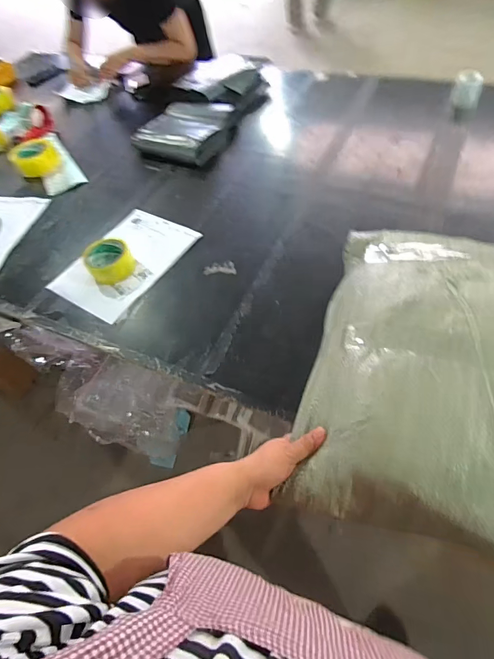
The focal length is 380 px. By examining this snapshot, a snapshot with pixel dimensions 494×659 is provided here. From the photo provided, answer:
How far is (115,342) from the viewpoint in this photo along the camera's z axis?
75.9 cm

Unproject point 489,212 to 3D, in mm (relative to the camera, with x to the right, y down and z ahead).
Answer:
(519, -250, 808)

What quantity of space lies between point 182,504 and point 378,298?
38.5 centimetres

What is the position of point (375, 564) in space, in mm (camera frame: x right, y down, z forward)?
(414, 757, 1211)

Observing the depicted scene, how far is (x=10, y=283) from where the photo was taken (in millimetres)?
892

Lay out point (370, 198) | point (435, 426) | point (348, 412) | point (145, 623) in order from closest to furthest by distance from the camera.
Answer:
point (145, 623), point (435, 426), point (348, 412), point (370, 198)

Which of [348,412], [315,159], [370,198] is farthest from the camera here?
[315,159]

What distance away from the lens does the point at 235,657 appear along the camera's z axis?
0.736 ft

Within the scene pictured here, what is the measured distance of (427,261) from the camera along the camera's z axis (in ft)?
1.931

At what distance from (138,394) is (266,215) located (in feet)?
2.237

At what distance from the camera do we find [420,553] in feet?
3.716

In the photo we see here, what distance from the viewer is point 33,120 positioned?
1.255 meters

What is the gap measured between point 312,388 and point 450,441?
0.183 meters

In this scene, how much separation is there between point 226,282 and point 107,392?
66.6cm

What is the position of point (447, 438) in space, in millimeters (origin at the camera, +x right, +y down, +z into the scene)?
(220, 120, 413)

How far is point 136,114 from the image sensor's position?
5.064ft

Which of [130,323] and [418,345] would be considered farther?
[130,323]

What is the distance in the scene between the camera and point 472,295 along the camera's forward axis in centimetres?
51.7

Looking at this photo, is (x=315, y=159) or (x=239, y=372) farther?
(x=315, y=159)

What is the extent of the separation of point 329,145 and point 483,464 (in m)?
0.933

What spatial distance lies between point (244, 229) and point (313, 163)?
34.2 cm

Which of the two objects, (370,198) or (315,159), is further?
(315,159)

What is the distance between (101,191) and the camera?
1.058 m
